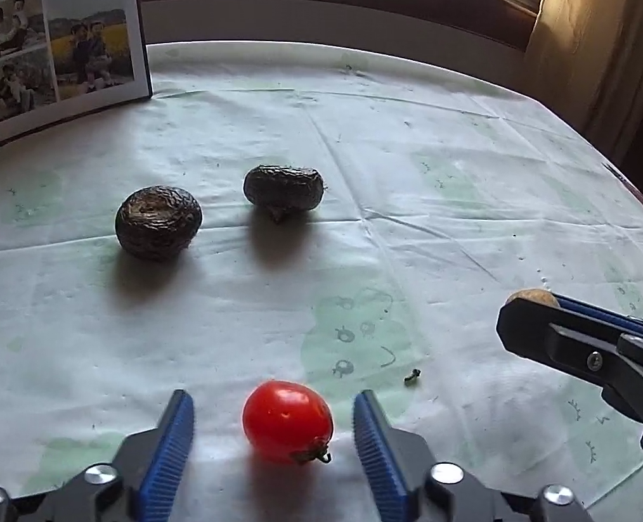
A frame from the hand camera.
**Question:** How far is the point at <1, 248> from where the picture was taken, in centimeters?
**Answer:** 15.2 cm

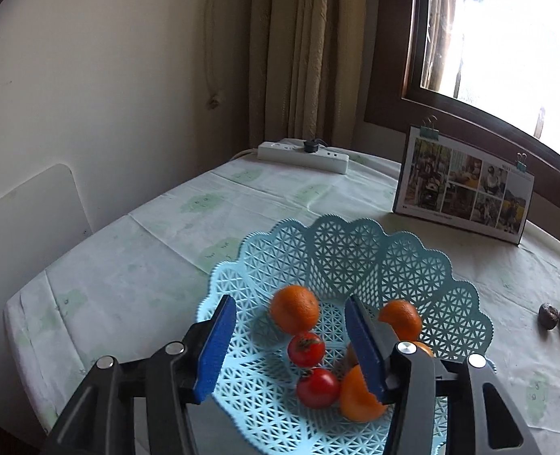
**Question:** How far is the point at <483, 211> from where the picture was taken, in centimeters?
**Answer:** 32.0 cm

